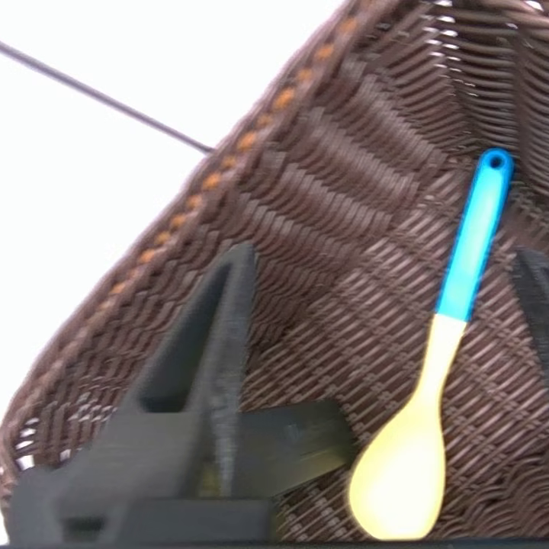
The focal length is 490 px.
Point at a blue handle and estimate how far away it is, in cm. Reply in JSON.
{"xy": [496, 165], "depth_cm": 22.6}
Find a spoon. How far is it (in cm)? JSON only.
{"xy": [398, 470], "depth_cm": 22.0}
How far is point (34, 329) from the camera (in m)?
0.20
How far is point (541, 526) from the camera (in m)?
0.18
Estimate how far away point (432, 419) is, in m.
0.23
